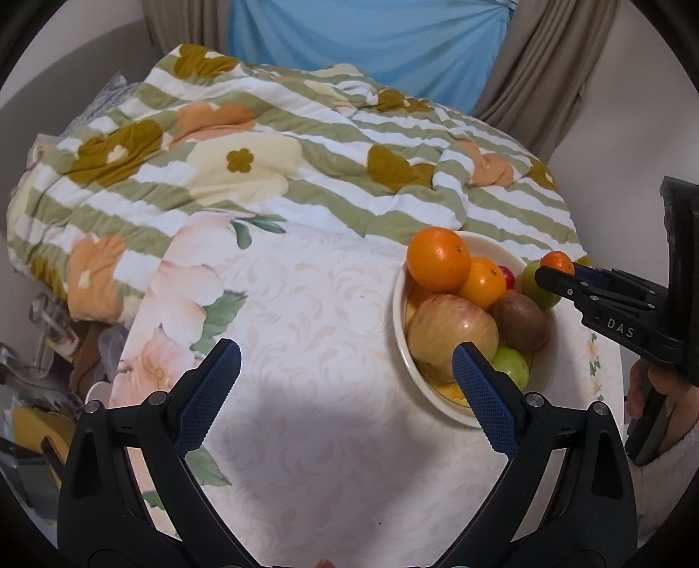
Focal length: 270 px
In this image, the depth of pixel column 288, row 228 is roughly 29 cm.
The segment joining pixel column 403, row 72 and pixel column 433, row 400 has a length of 141 cm.
From where the picture was taken, pixel column 365, row 378 is about 21 cm away.
The picture puts pixel column 195, row 189 at a depth of 52 cm.
The depth of pixel column 126, row 321 is 41 cm.
As the crow flies, pixel column 365, row 378 to pixel column 254, row 449 is 11 cm.
